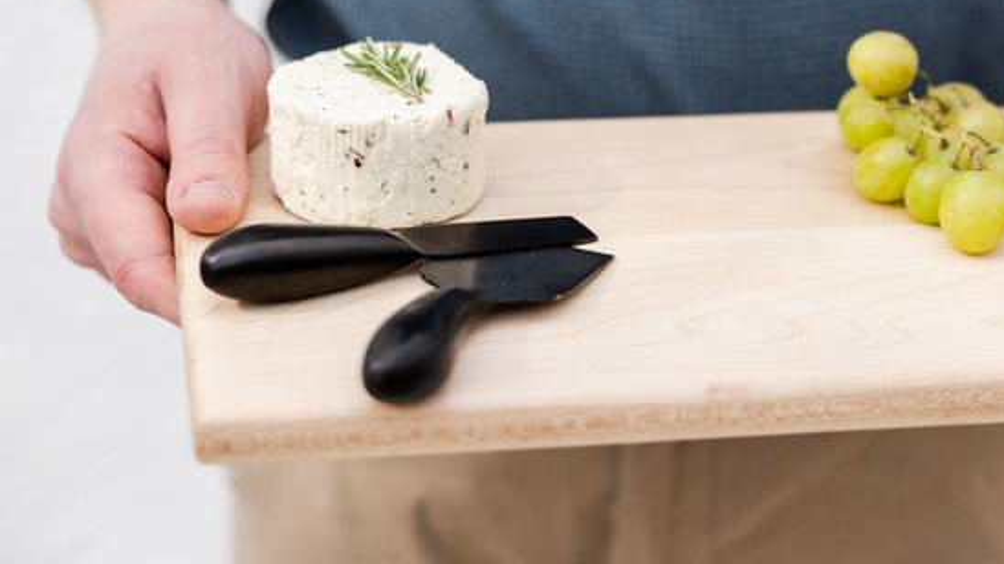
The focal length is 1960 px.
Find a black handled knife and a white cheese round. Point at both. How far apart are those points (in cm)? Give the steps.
Black handled knife: pixel (361, 253), depth ≈ 66.8 cm
White cheese round: pixel (376, 141), depth ≈ 69.3 cm
Difference in the image plane ≈ 3.8 cm
Depth difference = 69.3 - 66.8 = 2.5 cm
Total distance = √(difference in the image plane² + depth difference²) = √(3.8² + 2.5²) = 4.5 cm
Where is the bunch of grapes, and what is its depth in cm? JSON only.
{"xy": [933, 147], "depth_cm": 74.7}
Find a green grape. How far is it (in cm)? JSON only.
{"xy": [977, 211], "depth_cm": 69.2}
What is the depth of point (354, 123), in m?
0.69
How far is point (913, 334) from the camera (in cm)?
65.9
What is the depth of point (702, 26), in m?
0.82
